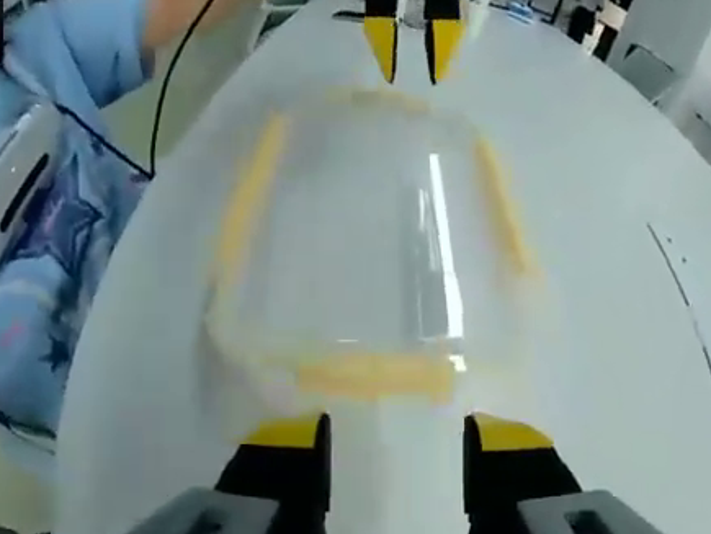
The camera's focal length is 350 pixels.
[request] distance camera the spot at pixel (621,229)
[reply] 311 mm
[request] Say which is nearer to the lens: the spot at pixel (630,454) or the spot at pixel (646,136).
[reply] the spot at pixel (630,454)
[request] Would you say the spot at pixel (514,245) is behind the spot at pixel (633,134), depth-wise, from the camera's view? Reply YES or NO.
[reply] NO
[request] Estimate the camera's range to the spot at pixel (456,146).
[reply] 360 mm
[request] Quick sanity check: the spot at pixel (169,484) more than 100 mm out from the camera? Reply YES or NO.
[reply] YES
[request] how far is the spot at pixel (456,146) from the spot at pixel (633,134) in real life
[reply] 515 mm
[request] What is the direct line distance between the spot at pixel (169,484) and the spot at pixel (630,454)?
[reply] 309 mm
